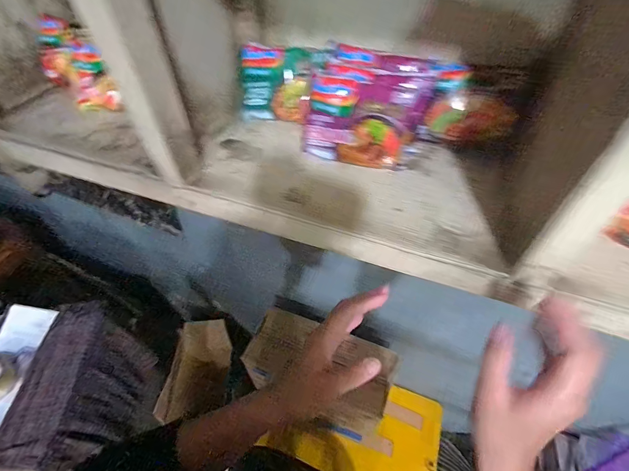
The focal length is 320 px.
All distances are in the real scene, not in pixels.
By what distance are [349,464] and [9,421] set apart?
3.291 feet

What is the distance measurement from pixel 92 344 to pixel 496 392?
0.985 m

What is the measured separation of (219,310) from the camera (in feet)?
4.637

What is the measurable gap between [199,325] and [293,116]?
3.919ft

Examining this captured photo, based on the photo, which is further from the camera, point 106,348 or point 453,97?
point 106,348

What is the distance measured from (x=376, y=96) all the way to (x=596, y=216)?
0.778ft

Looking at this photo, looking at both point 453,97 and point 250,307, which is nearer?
point 453,97

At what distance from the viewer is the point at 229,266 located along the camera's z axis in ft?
4.270

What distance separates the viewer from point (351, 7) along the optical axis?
421 mm

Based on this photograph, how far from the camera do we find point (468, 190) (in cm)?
37.9

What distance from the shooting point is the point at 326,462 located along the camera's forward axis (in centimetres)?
115.9

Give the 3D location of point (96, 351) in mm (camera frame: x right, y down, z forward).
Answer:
(-598, 320, 879)

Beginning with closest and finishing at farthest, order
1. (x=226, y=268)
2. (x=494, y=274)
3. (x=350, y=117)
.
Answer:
(x=494, y=274), (x=350, y=117), (x=226, y=268)

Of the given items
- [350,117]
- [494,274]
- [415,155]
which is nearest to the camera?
[494,274]

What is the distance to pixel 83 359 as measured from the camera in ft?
2.767

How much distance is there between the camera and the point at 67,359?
0.829 meters

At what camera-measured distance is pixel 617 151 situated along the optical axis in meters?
0.194

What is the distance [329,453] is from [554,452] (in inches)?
29.36

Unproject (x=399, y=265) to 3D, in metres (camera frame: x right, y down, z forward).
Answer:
(0.091, 0.032, 0.342)

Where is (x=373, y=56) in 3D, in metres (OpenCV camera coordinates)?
(0.078, -0.235, 0.421)

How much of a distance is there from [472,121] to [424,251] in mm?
192

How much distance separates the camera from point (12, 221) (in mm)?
1261

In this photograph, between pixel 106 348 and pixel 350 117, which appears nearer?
pixel 350 117
